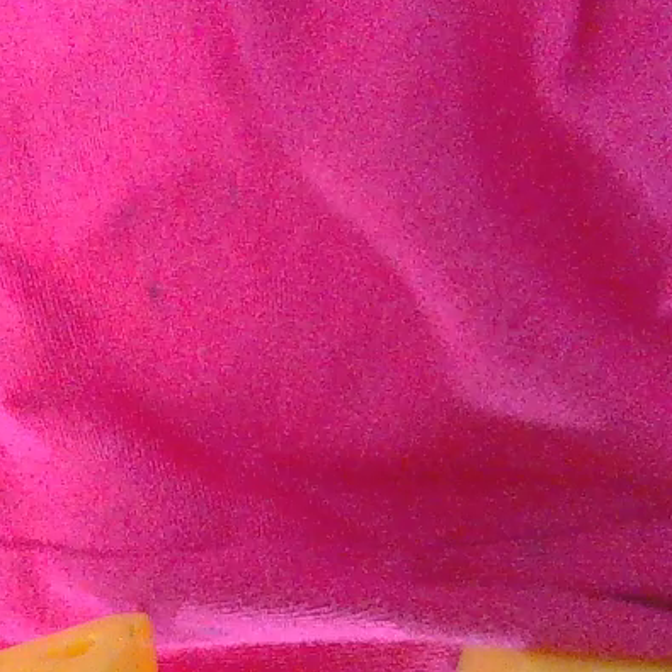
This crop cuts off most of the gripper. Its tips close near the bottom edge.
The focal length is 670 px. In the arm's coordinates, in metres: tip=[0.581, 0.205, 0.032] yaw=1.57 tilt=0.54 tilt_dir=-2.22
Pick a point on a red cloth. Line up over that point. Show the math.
Red cloth: pixel (307, 322)
Spot straight below the gripper: (316, 641)
Gap right in the picture: about 0.000 m
Gap up in the picture: about 0.044 m
Picture right, in the arm's axes = (cos(yaw), sin(yaw)) = (cos(1.57), sin(1.57)) = (0.001, 1.000)
Picture up, in the arm's axes = (-sin(yaw), cos(yaw)) = (-1.000, 0.001)
Move = gap right * picture right + gap up * picture up = 0.000 * (0.001, 1.000) + 0.044 * (-1.000, 0.001) = (-0.044, 0.000) m
Target = tip + move = (0.581, 0.205) + (-0.044, 0.000) = (0.537, 0.205) m
Distance to move = sqrt((-0.044)^2 + 0.000^2) = 0.044 m
Lined up before the move (within 0.02 m)? 0.044 >= 0.02, so no
